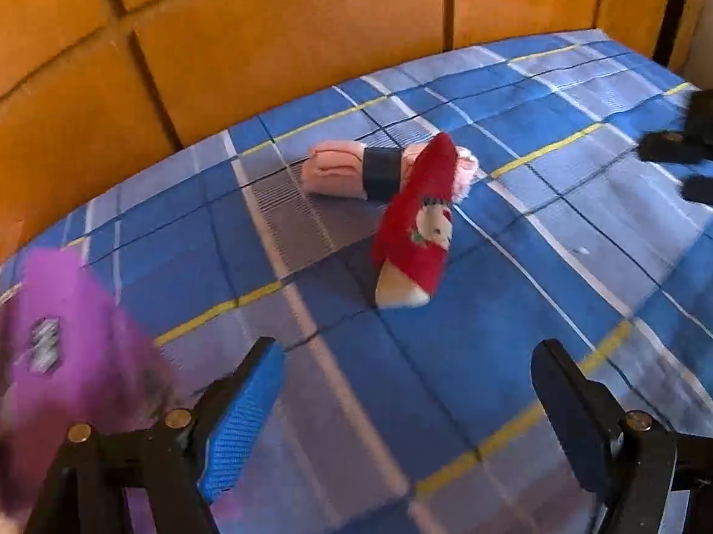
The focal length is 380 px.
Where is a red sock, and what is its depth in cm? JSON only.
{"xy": [411, 243], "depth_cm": 21.5}
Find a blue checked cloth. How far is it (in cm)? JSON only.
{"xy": [408, 473], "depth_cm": 16.5}
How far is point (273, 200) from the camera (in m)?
0.292
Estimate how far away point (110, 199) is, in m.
0.304
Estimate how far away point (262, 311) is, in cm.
22.9
